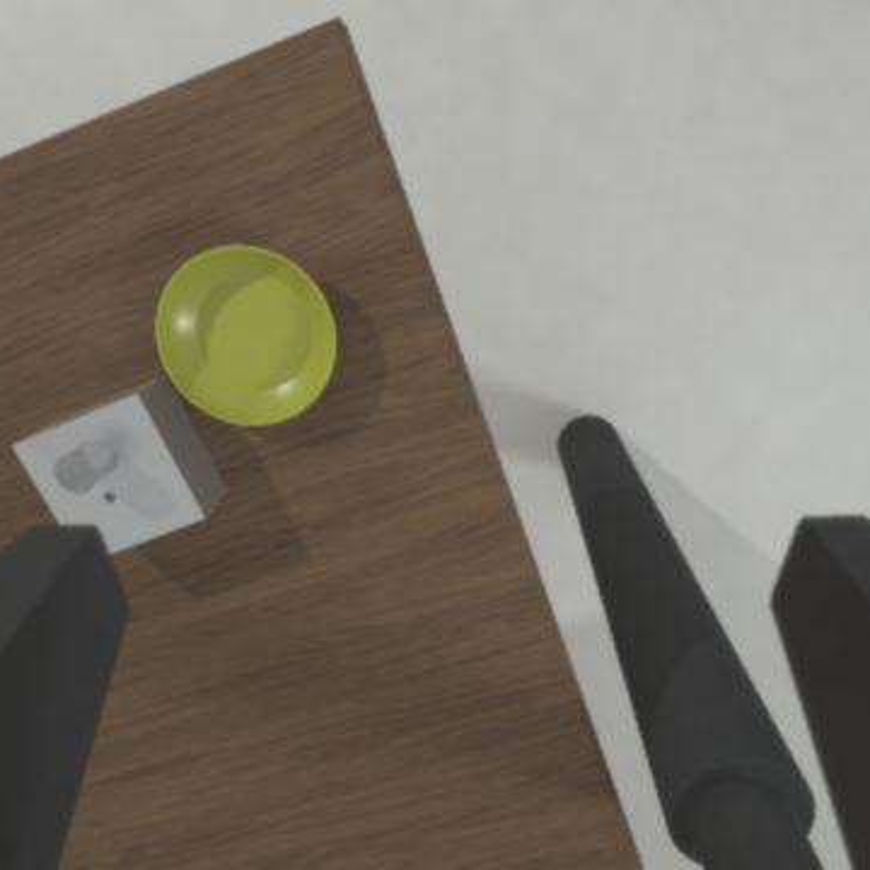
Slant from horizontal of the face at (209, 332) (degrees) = 1
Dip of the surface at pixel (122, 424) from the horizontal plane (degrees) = 0
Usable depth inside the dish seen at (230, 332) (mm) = 15
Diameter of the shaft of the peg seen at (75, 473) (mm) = 21
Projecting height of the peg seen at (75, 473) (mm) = 23
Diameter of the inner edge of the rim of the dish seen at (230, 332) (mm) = 89
